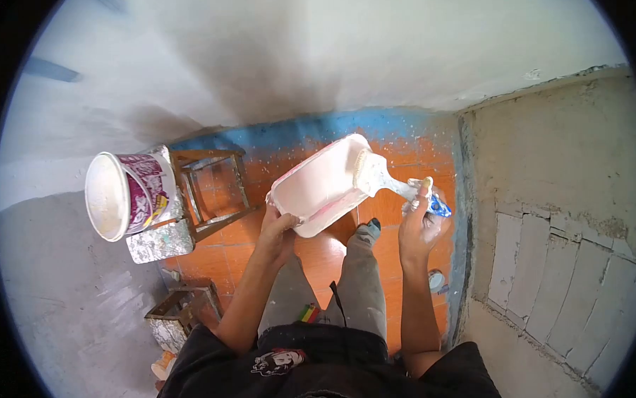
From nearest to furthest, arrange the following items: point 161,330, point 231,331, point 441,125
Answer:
point 231,331, point 161,330, point 441,125

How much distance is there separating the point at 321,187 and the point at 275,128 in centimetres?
87.8

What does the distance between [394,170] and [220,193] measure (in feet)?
3.364

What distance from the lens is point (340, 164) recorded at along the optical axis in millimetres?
420

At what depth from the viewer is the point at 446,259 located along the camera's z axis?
4.136 feet

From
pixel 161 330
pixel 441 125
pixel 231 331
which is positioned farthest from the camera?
pixel 441 125

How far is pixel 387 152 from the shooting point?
3.877 ft

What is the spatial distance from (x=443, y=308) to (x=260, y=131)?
1.796 m

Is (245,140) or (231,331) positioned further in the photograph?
(245,140)

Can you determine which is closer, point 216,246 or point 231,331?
point 231,331

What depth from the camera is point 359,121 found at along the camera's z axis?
46.16 inches

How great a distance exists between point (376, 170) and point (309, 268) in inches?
42.52

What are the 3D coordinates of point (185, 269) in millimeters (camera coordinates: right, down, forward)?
(-919, 475, 1241)

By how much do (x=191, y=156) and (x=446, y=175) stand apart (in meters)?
1.360

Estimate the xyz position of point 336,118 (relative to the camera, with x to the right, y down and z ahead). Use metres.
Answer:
(0.102, -0.454, 1.161)

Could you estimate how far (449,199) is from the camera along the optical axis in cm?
122.5

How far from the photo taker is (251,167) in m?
1.140

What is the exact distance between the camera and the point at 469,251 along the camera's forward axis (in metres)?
1.235

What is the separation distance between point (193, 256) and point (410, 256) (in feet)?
4.495

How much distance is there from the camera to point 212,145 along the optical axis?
1.205m

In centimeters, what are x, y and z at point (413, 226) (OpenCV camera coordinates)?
(12.9, 3.7, 27.2)

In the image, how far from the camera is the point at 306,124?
3.857 feet

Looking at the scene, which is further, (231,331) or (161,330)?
(161,330)
